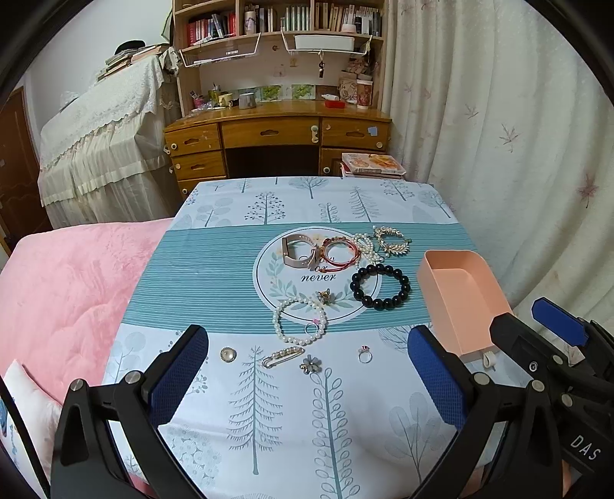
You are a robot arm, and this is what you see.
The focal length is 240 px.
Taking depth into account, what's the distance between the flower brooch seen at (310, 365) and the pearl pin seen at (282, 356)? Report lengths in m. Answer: About 0.04 meters
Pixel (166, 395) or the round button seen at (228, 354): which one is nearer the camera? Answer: Pixel (166, 395)
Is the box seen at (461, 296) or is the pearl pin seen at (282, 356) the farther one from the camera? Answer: The box
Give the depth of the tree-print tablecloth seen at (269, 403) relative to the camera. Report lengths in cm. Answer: About 23 centimeters
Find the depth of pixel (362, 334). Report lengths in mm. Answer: About 292 millimeters
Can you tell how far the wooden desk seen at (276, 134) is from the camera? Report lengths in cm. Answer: About 102 centimeters
